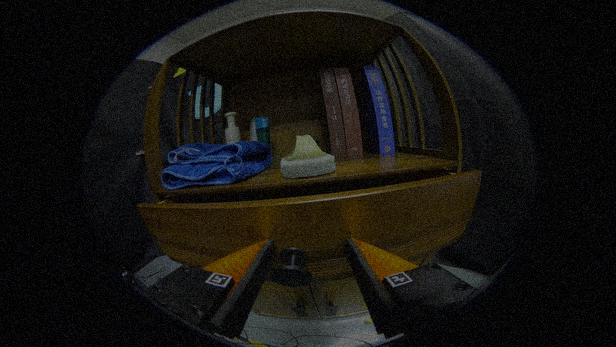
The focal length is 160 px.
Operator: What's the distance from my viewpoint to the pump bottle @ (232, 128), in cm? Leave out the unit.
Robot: 38.1
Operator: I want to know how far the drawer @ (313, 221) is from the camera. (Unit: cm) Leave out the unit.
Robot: 13.4
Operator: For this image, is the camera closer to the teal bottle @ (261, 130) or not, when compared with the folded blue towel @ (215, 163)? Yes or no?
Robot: No.
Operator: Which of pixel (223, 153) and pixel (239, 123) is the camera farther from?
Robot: pixel (239, 123)
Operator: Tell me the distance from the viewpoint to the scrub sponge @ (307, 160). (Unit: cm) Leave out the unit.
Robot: 18.3
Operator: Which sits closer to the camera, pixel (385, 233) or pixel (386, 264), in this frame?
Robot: pixel (386, 264)
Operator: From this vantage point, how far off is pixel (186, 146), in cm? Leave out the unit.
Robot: 23.2
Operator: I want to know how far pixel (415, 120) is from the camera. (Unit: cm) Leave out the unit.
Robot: 27.0
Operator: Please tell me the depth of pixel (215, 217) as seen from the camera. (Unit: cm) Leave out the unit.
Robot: 13.3
